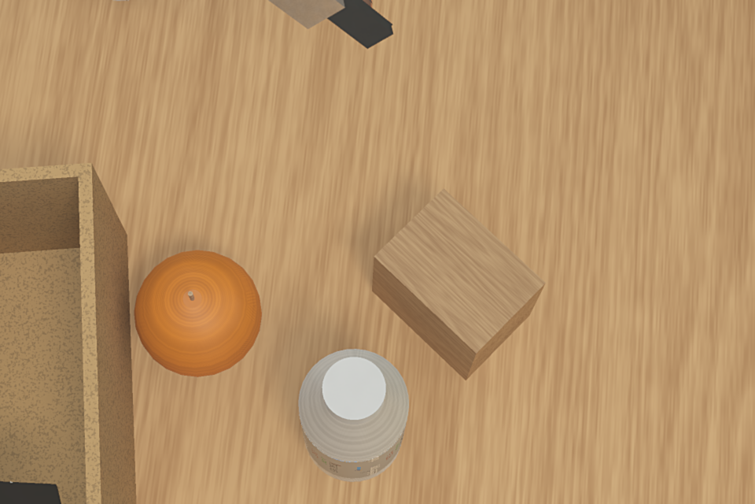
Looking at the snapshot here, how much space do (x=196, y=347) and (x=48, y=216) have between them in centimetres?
10.6

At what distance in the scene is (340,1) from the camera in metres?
0.56

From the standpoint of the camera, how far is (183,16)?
2.853ft

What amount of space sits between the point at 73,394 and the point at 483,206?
25.5 cm

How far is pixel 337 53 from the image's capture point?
0.86 metres

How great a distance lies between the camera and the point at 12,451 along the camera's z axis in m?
0.79

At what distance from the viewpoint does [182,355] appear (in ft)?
2.49

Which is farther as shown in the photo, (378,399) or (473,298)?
(473,298)

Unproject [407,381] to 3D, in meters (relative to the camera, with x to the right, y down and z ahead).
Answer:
(0.017, 0.072, 0.809)

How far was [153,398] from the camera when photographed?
0.80 metres

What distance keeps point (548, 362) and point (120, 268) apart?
0.799ft

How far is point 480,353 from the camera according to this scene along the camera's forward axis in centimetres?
76.4

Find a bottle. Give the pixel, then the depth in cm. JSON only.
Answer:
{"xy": [353, 414], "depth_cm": 67.8}

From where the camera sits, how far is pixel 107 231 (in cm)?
75.2

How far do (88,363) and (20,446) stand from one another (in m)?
0.13

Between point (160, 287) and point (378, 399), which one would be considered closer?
point (378, 399)

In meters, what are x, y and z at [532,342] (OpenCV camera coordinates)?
(0.088, 0.051, 0.817)
